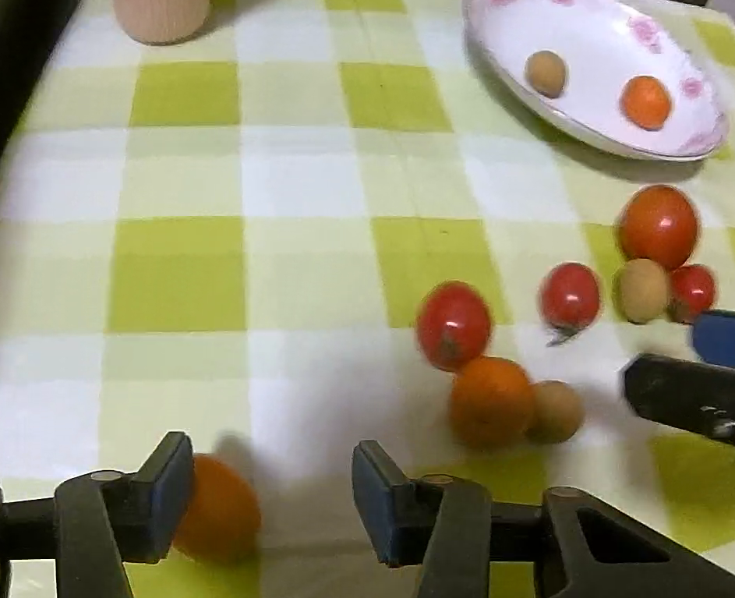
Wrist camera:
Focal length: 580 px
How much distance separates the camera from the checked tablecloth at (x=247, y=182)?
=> 260 mm
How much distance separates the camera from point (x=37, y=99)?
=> 265 mm
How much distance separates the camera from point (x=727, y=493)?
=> 226 mm
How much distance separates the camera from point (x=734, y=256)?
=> 303 mm
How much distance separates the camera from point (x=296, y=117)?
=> 289 mm
